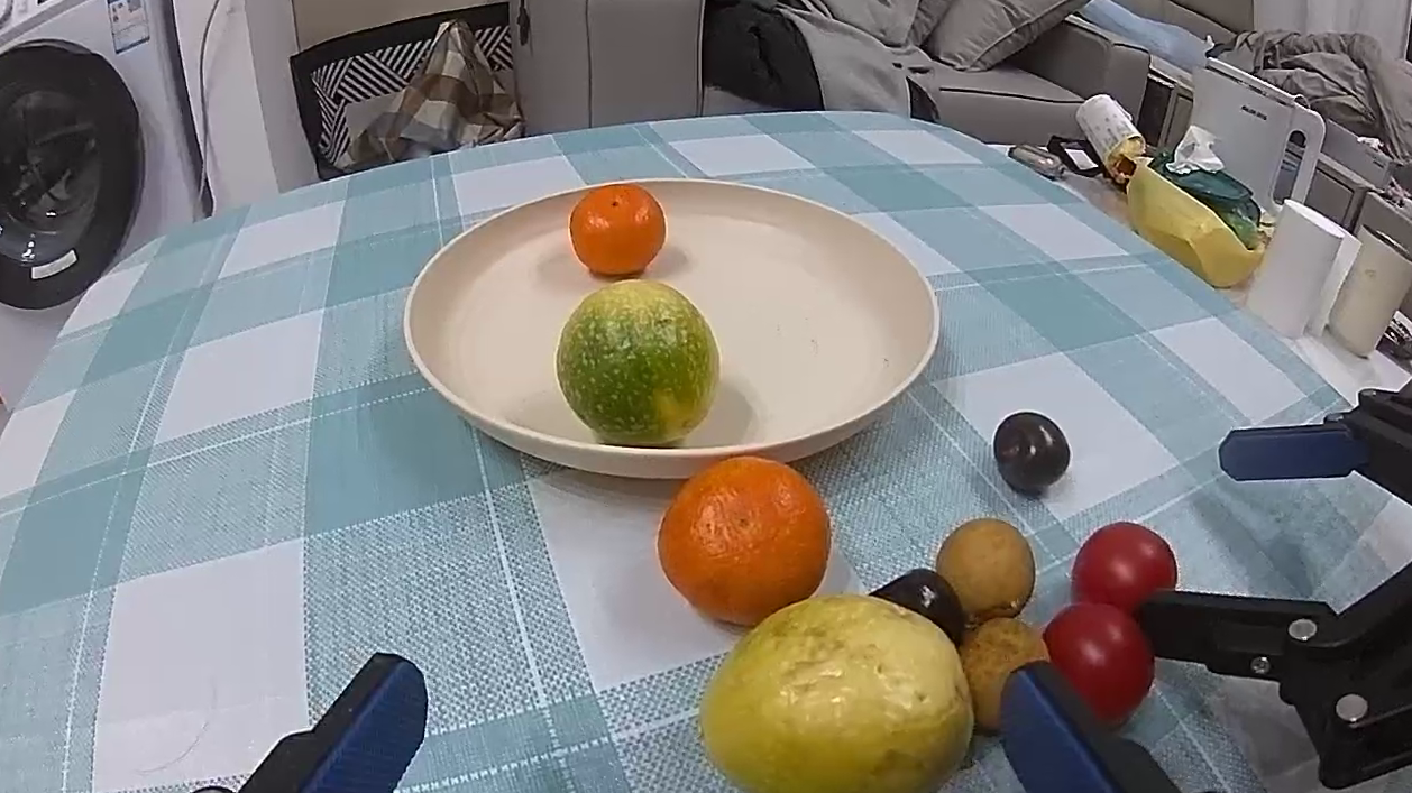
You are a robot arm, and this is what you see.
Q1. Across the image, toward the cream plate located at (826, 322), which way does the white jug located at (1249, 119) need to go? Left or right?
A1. Left

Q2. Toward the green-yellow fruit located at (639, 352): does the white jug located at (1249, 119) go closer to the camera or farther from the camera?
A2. Closer

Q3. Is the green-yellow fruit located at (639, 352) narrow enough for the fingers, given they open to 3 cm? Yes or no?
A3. No

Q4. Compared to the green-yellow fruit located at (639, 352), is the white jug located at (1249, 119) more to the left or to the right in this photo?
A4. Right

